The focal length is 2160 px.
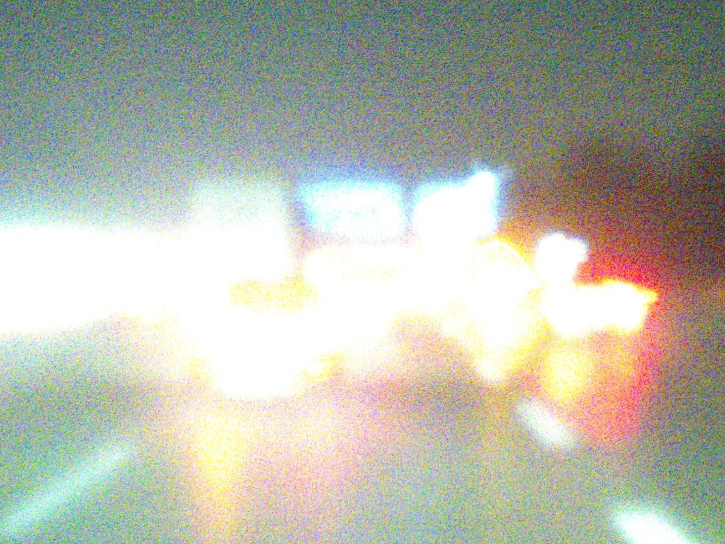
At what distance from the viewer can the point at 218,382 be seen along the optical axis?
21990 millimetres

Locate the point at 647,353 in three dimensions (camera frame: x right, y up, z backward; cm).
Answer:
(556, -159, -4204)

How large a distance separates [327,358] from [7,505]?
7926 mm

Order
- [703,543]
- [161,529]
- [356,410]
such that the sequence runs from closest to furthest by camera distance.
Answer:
1. [703,543]
2. [161,529]
3. [356,410]

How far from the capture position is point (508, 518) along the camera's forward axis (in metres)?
13.5

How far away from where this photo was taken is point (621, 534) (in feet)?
41.3

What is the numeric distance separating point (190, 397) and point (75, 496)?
7505mm

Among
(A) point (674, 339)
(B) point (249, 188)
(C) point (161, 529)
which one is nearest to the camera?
(C) point (161, 529)

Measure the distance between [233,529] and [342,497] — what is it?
230 cm

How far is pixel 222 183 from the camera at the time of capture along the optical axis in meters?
57.0

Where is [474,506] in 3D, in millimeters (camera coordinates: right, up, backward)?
(736, -1529, -14131)

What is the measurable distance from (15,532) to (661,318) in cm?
3050

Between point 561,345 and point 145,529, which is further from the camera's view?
point 561,345

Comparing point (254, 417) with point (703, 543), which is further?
point (254, 417)

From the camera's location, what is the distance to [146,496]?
14833mm

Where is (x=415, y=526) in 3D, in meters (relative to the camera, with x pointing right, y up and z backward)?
(0.31, -1.49, -12.70)

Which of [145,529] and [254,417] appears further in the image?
[254,417]

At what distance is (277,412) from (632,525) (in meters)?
9.07

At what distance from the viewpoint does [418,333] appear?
45.5 m

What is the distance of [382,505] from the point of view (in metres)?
14.2

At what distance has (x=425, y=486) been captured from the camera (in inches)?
610

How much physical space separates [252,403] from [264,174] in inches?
1392

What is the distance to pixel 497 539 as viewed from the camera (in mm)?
12404
